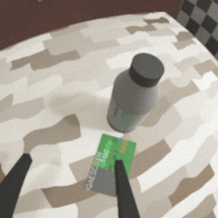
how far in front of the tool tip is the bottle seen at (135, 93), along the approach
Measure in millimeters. 38 mm.
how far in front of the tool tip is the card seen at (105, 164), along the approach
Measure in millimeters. 50 mm.
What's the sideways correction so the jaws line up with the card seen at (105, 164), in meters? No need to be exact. Right 0.03 m.
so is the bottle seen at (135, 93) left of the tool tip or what No.
